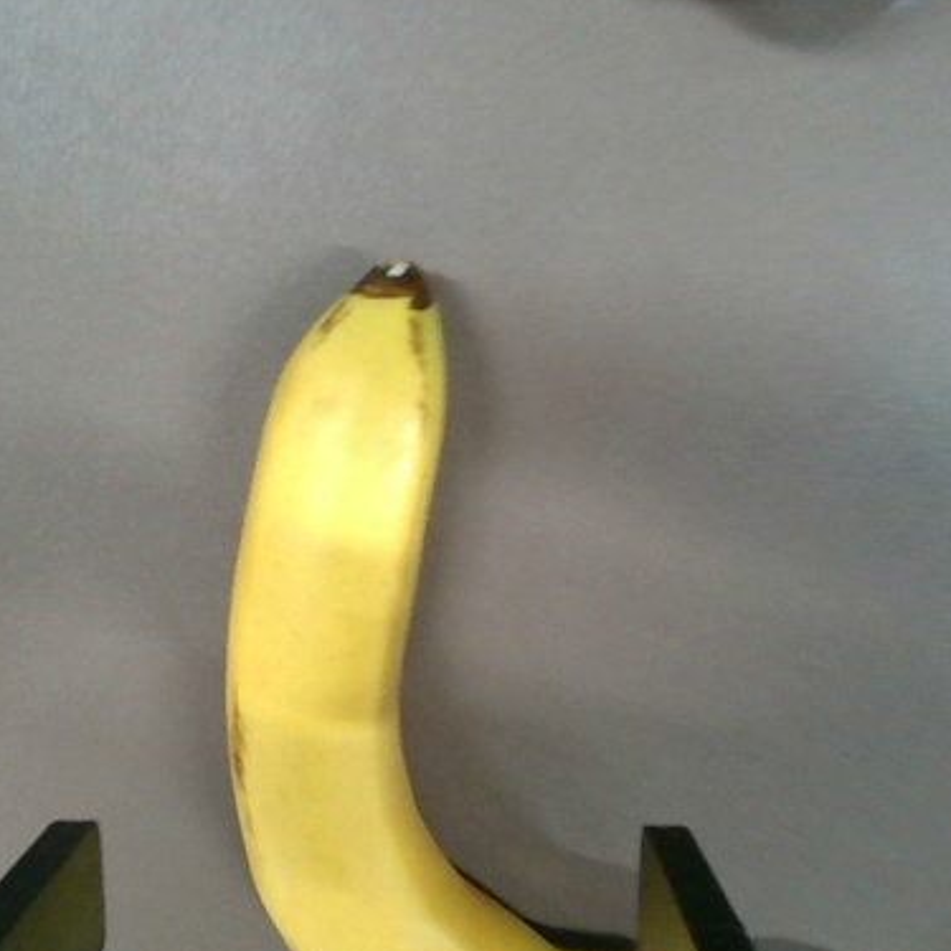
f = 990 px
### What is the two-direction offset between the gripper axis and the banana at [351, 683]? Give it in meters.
0.006 meters left, then 0.025 meters up

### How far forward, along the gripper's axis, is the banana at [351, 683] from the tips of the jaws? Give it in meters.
~0.036 meters

